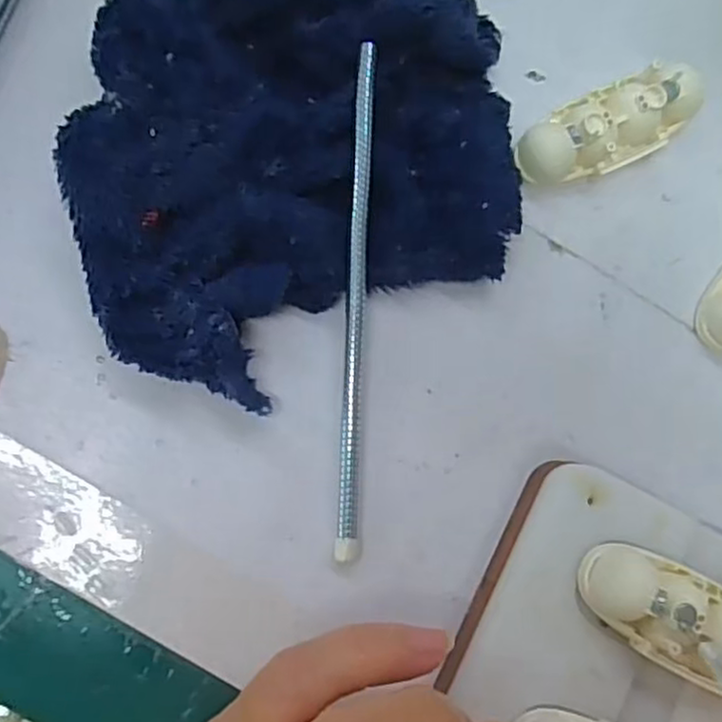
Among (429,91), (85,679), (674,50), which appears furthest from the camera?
(674,50)

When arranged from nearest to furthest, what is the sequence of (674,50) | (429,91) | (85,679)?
1. (85,679)
2. (429,91)
3. (674,50)

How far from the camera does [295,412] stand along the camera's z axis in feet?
0.658

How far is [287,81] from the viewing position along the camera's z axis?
0.673ft

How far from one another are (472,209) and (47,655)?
16.8cm

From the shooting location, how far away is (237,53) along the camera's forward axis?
19.8 cm

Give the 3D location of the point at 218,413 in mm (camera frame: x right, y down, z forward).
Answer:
(-40, 15, 197)

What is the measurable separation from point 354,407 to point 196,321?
0.049 meters

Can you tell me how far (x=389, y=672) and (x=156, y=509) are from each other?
0.255 feet

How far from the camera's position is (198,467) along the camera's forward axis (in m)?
0.194

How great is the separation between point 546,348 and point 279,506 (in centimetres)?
9.2

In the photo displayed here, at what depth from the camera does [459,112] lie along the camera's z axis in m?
0.209

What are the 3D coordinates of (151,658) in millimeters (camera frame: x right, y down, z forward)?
(-56, 80, 188)

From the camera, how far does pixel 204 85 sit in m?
0.192

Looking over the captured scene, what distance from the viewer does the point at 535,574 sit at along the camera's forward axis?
0.189m

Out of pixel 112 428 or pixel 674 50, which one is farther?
pixel 674 50

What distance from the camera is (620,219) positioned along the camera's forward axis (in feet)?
0.724

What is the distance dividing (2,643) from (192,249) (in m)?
0.114

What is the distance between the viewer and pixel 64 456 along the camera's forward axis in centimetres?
18.9

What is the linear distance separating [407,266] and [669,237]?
0.289 ft

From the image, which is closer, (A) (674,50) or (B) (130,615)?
(B) (130,615)

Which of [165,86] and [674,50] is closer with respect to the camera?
[165,86]

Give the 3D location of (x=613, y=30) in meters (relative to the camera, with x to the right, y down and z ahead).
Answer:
(0.082, -0.107, 0.228)
